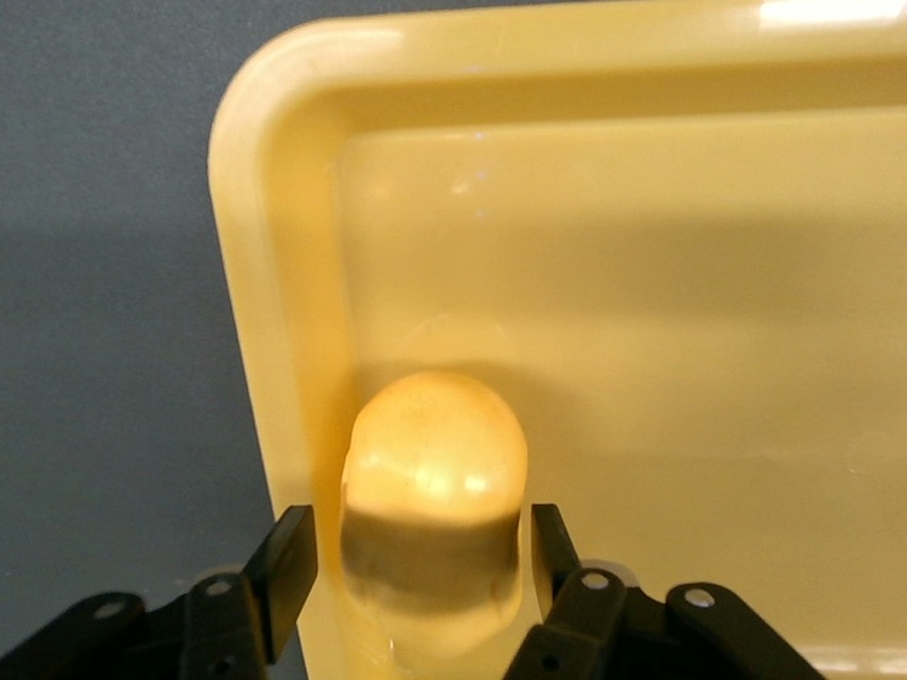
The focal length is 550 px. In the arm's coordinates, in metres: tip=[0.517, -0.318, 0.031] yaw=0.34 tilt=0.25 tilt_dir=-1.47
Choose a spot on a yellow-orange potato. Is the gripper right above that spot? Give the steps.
Yellow-orange potato: pixel (432, 454)
Spot straight below the gripper: (423, 553)
Error right in the image ≈ 0.006 m
Error up in the image ≈ 0.041 m
Image right, in the arm's axes = (cos(yaw), sin(yaw)) = (cos(0.34), sin(0.34)) = (0.943, 0.333)
Image up, in the arm's axes = (-sin(yaw), cos(yaw)) = (-0.333, 0.943)
Move = error right × image right + error up × image up = 0.006 × (0.943, 0.333) + 0.041 × (-0.333, 0.943) = (-0.008, 0.041) m
Target = tip + move = (0.517, -0.318) + (-0.008, 0.041) = (0.509, -0.277) m
Length of the move = √((-0.008)² + 0.041²) = 0.042 m
Lined up (within 0.02 m)? 0.042 ≥ 0.02, so no
